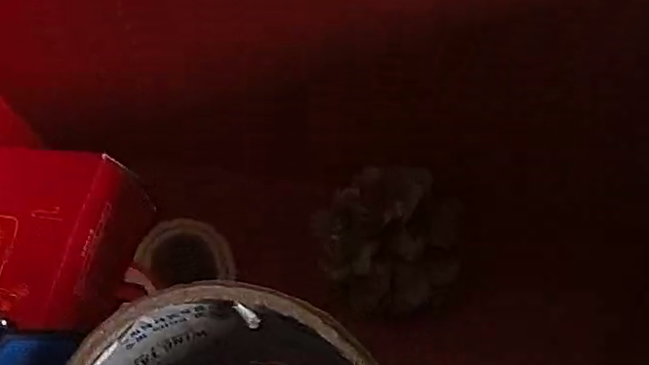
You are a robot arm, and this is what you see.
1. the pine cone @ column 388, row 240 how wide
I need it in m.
Around 0.047m across.
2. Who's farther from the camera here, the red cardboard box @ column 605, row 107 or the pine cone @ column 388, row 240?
That's the pine cone.
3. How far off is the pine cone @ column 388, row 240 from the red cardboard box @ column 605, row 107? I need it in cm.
Straight line: 8.2cm.
